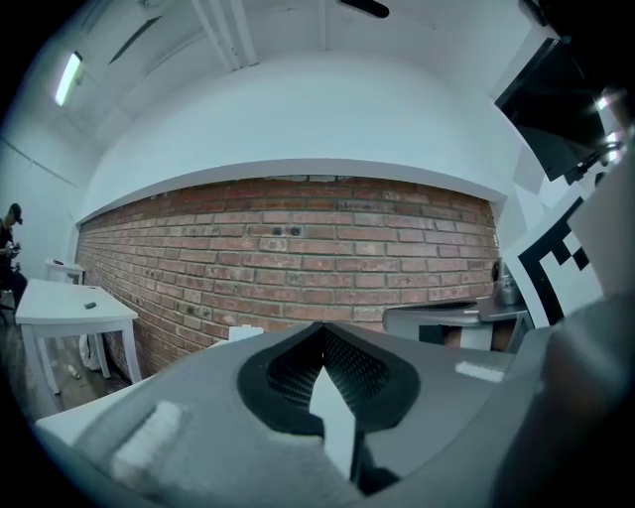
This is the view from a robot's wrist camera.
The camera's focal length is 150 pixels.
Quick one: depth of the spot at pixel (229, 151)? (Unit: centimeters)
47.4
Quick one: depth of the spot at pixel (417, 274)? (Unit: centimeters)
50.3
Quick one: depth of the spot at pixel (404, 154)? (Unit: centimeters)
43.6
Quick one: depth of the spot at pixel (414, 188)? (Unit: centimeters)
56.7
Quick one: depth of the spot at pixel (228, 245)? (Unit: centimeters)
55.1
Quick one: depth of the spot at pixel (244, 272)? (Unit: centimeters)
52.9
